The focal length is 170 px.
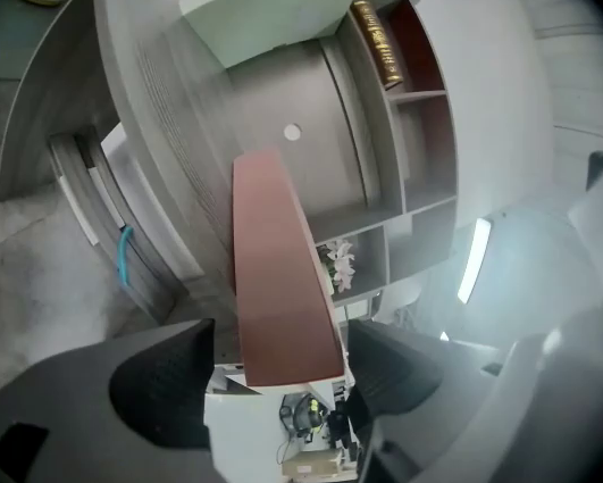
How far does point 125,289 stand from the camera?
284 mm

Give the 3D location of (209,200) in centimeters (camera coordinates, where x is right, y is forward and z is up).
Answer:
(-7.3, 12.3, 3.3)

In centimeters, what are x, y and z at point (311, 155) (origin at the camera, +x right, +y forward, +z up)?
(3.4, 48.4, 25.9)

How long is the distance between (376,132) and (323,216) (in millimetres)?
305

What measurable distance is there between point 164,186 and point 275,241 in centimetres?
8.1

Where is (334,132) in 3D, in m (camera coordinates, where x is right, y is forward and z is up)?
(0.103, 0.456, 0.321)

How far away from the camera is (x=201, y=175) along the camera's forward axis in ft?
0.393

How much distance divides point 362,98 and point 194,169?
512mm

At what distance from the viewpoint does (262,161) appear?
0.610 feet

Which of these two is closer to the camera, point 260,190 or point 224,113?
point 260,190

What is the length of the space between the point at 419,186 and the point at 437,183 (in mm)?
66

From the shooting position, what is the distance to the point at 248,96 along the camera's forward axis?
38.2 cm

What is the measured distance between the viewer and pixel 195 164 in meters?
0.115

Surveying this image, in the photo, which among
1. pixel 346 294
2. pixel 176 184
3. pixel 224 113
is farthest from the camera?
pixel 346 294

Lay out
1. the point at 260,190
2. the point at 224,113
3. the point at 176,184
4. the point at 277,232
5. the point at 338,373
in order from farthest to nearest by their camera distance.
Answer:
the point at 224,113 → the point at 260,190 → the point at 277,232 → the point at 176,184 → the point at 338,373

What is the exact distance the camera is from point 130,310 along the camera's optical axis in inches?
12.62

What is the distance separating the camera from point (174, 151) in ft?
0.294

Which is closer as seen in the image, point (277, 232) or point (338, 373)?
point (338, 373)

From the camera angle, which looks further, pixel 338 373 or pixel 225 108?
pixel 225 108

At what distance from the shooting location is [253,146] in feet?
1.489

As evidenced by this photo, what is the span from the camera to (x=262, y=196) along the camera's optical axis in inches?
6.03

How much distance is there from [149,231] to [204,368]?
1.806ft

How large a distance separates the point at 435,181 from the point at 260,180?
0.637m
